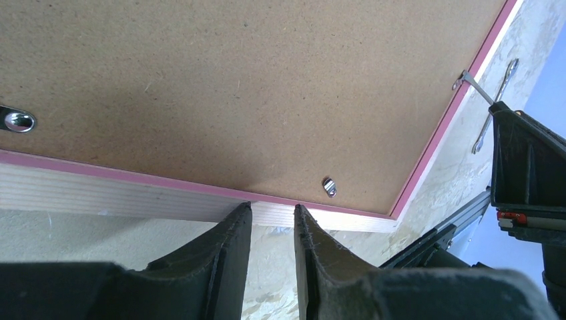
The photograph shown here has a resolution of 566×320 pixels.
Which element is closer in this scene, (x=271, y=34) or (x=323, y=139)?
(x=271, y=34)

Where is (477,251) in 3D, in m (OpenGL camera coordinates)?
(0.473, -0.222, -0.705)

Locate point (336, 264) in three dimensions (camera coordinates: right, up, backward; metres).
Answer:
(0.013, -0.026, -0.074)

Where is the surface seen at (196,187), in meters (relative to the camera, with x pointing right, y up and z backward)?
(-0.042, -0.012, -0.132)

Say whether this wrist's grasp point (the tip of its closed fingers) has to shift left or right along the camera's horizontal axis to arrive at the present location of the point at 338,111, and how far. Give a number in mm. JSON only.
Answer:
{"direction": "right", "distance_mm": 39}

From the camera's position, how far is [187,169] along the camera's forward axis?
0.129 m

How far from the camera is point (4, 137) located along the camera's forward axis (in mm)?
87

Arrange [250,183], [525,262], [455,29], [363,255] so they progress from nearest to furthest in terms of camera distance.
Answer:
[250,183] → [455,29] → [363,255] → [525,262]

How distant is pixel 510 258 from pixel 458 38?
65.1 cm

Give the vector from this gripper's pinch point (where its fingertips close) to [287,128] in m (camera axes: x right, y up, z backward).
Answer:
(0.008, 0.043, -0.007)

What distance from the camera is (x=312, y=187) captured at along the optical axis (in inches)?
7.63

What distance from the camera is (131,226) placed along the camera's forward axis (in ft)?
0.439

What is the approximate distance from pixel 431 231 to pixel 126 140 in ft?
1.605

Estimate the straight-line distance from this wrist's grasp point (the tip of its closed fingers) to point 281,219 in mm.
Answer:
30

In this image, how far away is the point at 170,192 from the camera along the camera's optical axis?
4.75 inches

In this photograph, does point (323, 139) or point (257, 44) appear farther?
point (323, 139)

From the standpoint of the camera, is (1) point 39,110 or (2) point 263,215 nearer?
(1) point 39,110

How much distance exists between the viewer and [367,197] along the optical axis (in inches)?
9.89

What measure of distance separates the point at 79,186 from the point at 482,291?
0.117m

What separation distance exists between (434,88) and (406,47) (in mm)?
69

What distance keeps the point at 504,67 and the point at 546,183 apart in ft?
0.734

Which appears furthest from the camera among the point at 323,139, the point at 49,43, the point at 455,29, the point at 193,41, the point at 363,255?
the point at 363,255

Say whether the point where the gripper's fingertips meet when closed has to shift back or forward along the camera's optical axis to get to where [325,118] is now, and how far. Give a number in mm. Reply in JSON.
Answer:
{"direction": "forward", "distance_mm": 23}

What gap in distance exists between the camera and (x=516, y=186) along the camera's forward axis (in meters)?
0.228

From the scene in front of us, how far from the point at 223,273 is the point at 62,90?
0.077 meters

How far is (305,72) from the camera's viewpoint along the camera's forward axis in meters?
0.146

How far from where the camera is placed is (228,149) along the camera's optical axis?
13.8 cm
